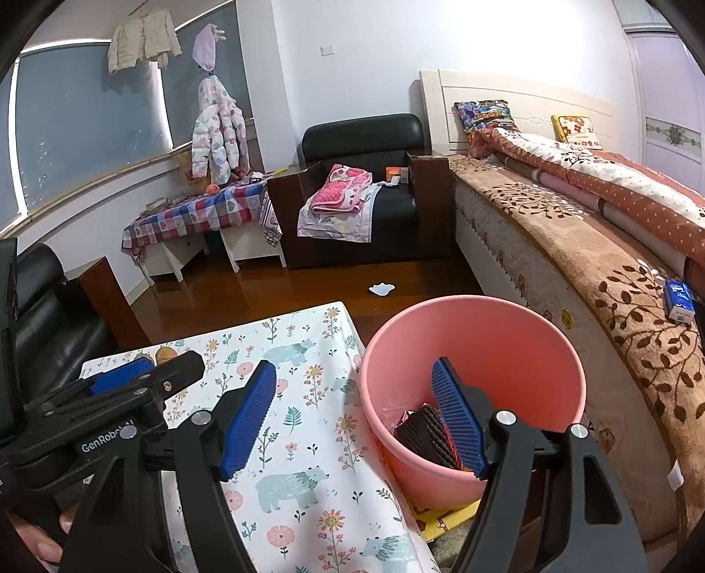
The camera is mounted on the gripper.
Prompt: If you measured straight from the surface at (565, 425) to the bed seen at (576, 247) with a ruler, what would you get in centimeters? Digits only.
Response: 41.5

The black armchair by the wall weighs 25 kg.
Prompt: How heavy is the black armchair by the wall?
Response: 25 kg

Prompt: How much distance separates the camera from the surface at (302, 337) in centimeters? Digits only.
Response: 34.4

Prompt: Depth order question: does the surface at (565, 425) come after the bed seen at (576, 247) going away from the camera?
Response: No.

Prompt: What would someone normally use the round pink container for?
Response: It is normally used for holding or carrying things.

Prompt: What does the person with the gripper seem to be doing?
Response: Moving items into or out of a bucket

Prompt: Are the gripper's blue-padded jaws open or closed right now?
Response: They are open.

